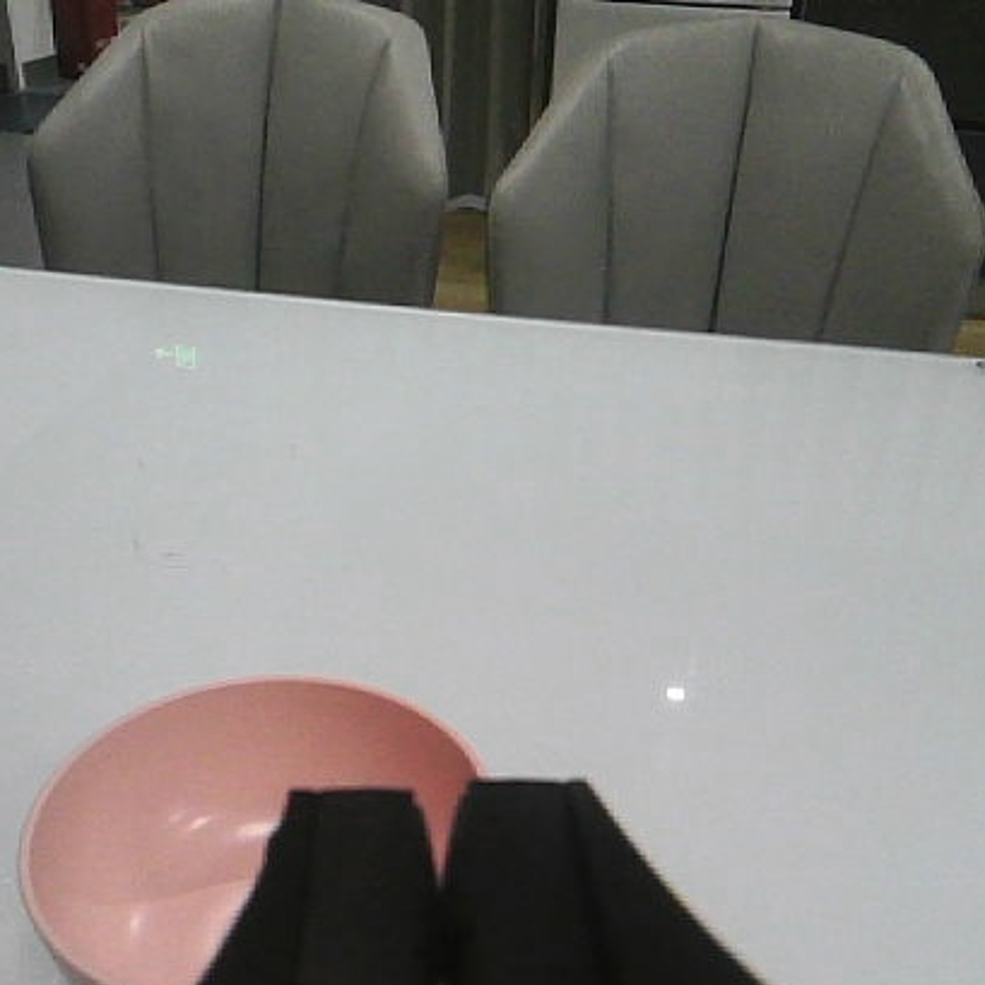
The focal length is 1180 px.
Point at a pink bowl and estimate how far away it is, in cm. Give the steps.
Position in the image: (143, 841)
Edges: (42, 932), (415, 710)
Apparent size = √((415 - 42)² + (932 - 710)²) = 434 px
True size ≈ 13.1 cm
Depth = focal length · true size / apparent size = 1180 · 13.1 / 434 = 35.6 cm
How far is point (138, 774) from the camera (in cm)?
37.8
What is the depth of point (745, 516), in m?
0.62
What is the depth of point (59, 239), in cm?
120.8
